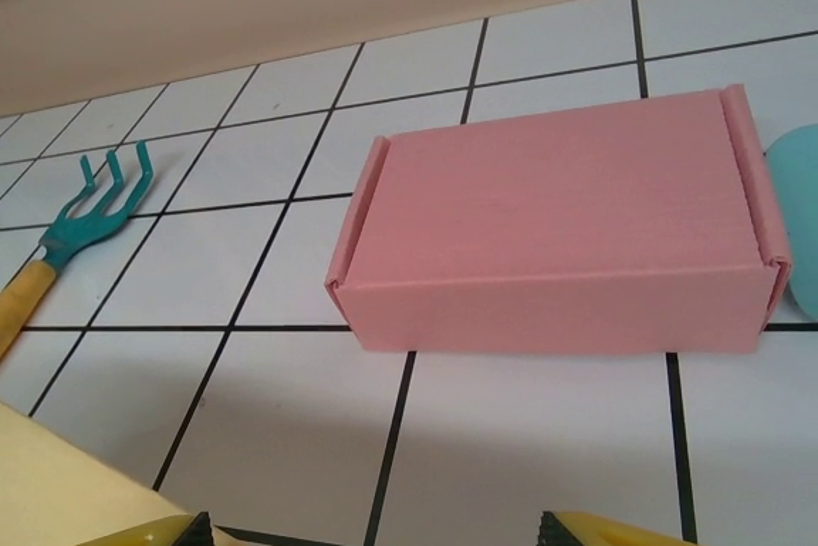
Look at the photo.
viewer distance to the finished pink box: 20 centimetres
approx. length of the finished pink box: 16 centimetres
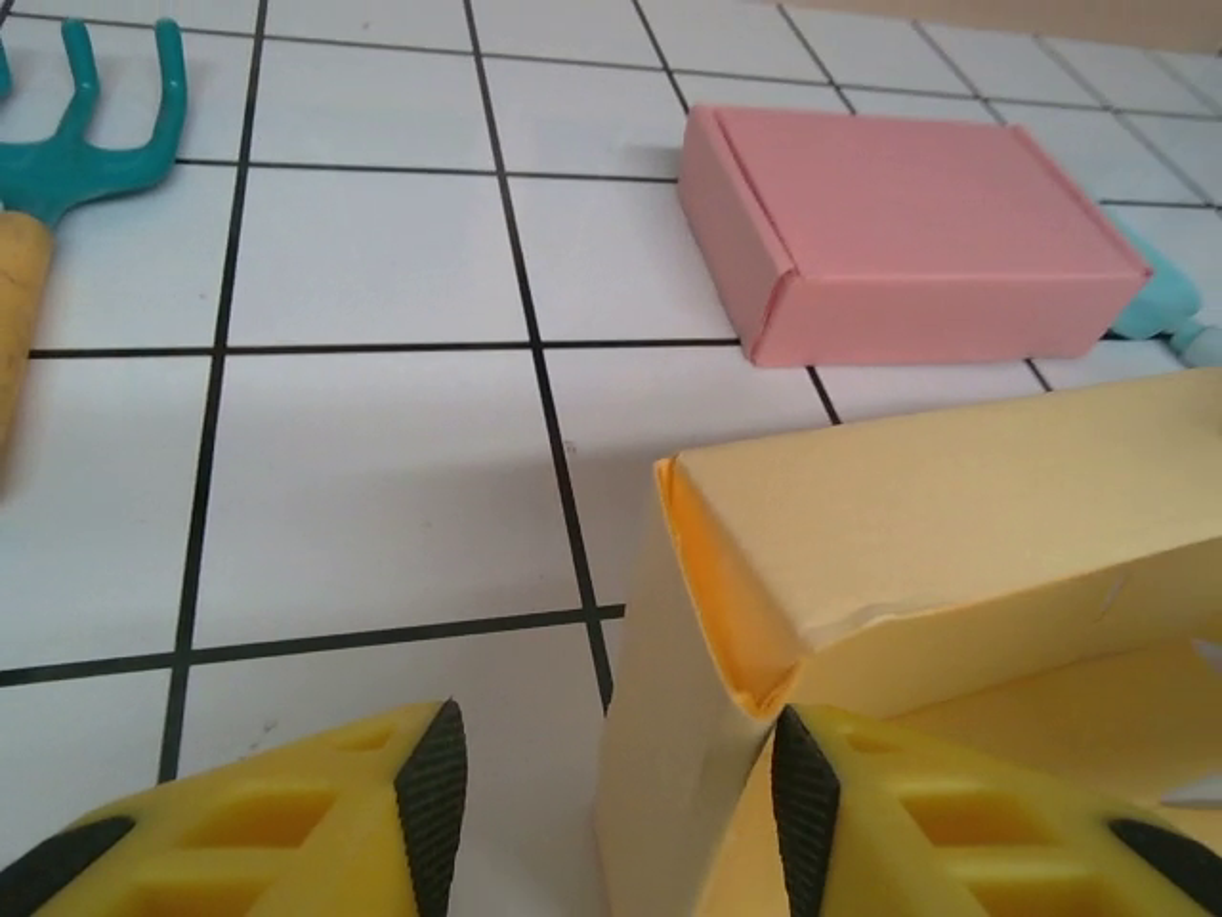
viewer distance to the pink box: 26 centimetres
approx. length of the pink box: 16 centimetres
